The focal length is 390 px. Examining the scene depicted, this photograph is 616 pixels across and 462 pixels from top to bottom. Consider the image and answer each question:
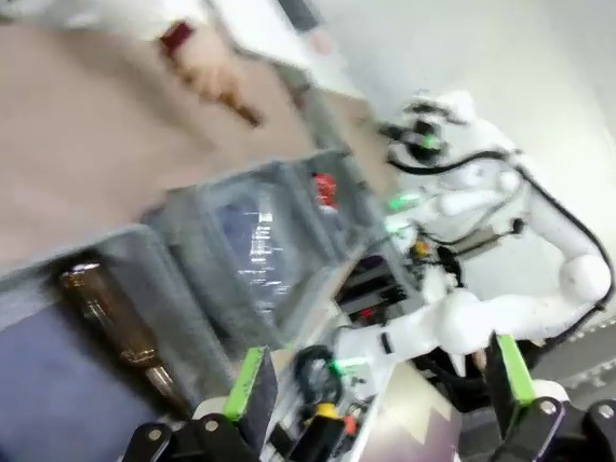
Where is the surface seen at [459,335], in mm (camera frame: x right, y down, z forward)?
(337, 229, 804)

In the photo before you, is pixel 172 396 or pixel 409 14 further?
pixel 409 14

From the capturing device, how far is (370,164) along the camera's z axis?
2.058 metres

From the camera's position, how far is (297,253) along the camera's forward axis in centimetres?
69.6

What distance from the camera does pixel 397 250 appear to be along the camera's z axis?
1.983 meters

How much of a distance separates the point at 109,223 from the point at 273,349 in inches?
9.54

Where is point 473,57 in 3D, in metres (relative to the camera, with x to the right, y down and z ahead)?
(1.404, -1.487, 2.911)

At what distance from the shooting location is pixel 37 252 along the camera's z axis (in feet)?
1.040

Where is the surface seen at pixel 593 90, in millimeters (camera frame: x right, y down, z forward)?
(2349, -1189, 2472)

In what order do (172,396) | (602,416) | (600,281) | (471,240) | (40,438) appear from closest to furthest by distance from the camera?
(602,416) < (40,438) < (172,396) < (600,281) < (471,240)

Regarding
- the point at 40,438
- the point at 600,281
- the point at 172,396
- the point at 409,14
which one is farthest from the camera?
the point at 409,14

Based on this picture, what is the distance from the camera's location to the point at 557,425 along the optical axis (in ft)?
0.255

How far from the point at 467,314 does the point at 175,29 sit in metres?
0.788

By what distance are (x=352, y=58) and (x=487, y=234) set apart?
196.2 centimetres

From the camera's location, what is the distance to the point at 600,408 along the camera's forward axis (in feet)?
0.261

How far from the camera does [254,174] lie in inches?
24.95

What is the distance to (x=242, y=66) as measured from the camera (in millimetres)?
902

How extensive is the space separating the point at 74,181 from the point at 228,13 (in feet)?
2.818

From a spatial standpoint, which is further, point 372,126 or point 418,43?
point 418,43

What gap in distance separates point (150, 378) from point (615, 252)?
3.912 meters

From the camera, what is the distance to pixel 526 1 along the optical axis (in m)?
2.543

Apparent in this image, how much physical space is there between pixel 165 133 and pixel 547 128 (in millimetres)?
3289

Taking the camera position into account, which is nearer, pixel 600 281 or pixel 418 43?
pixel 600 281
